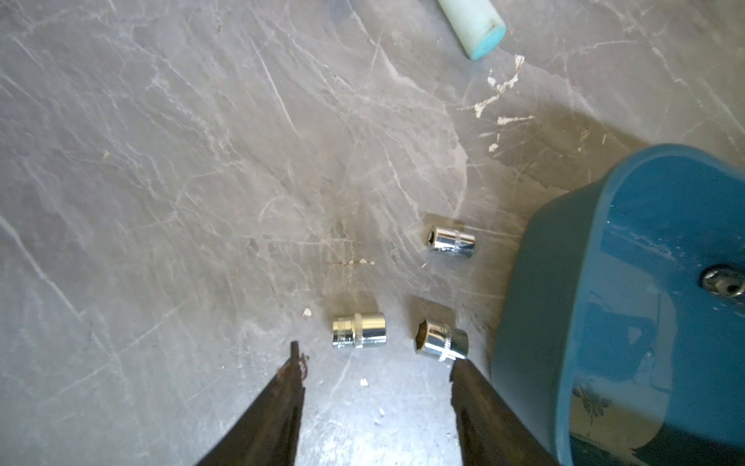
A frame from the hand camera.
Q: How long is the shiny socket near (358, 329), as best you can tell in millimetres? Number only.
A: 30
